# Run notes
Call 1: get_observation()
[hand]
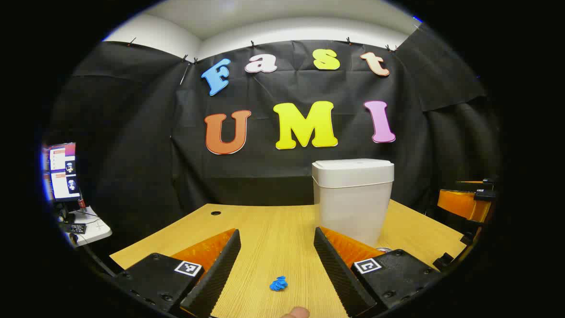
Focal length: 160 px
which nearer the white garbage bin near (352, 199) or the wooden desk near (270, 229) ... The white garbage bin
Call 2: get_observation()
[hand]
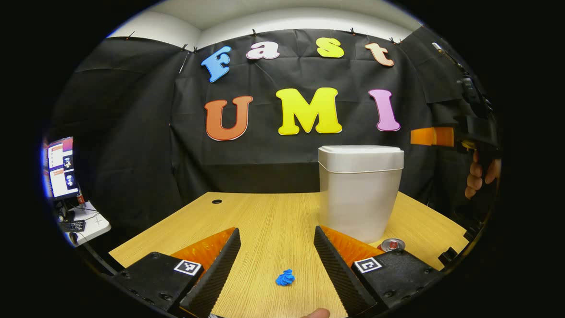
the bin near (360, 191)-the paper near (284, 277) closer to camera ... The paper
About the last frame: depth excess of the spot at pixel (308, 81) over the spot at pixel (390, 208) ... 46.8 cm
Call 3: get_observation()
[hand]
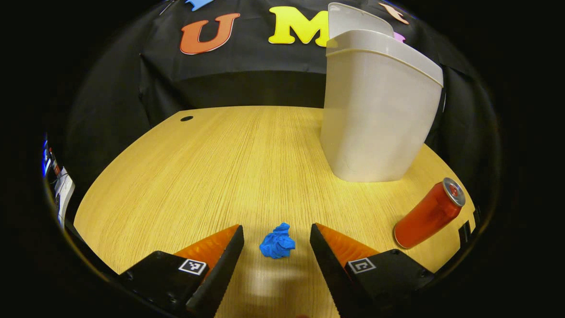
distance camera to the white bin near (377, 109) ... 15.7 cm
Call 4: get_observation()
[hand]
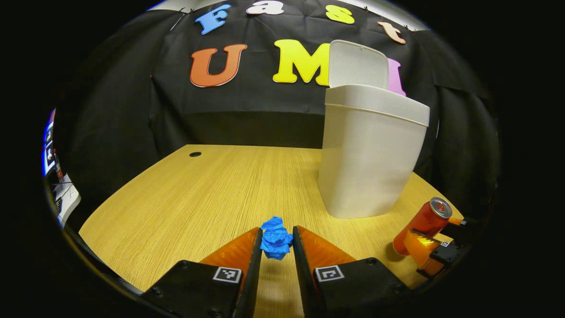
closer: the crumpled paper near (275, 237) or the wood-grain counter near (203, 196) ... The crumpled paper
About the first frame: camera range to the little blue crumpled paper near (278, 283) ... 20.5 cm
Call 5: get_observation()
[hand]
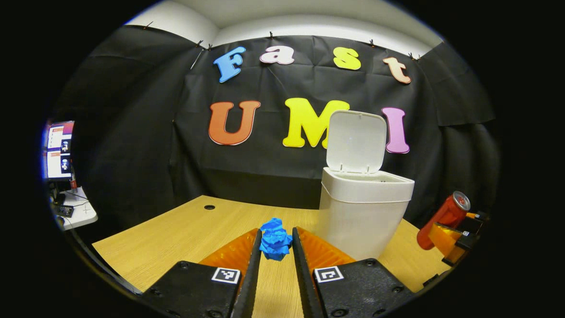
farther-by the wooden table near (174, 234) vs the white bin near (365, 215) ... 9.5 cm
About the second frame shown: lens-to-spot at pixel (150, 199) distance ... 55.2 cm
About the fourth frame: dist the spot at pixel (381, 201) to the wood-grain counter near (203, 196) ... 36.1 cm
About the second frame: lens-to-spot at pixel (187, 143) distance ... 71.6 cm
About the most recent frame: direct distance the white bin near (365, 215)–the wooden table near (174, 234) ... 48.2 cm
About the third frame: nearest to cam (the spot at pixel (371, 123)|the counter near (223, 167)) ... The spot at pixel (371, 123)
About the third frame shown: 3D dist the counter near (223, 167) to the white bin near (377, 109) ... 25.1 cm
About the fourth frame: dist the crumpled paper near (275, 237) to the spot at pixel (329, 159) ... 21.9 cm
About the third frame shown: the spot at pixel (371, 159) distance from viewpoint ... 20.2 cm
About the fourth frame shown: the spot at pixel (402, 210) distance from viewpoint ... 26.0 cm
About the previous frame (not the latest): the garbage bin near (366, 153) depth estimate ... 20.5 cm
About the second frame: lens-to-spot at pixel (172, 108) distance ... 68.7 cm
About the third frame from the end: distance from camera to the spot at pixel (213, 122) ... 42.2 cm
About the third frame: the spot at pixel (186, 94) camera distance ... 50.8 cm
